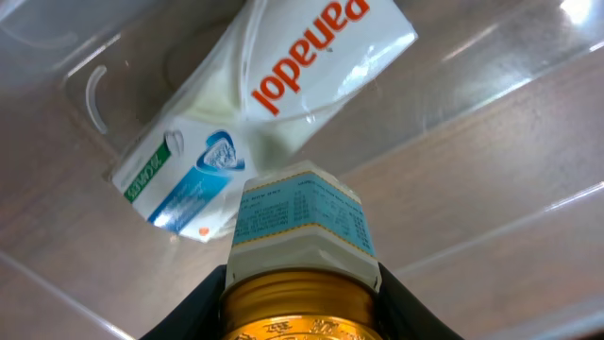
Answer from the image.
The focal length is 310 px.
Of the spot at (516, 325) and the gold-lidded jar @ (301, 282), the one sitting further away is the spot at (516, 325).
Subtracting the depth of the spot at (340, 203) from that of the spot at (438, 179) gives 3.1 inches.
From the lens, the spot at (209, 298) is about 2.8 inches away.
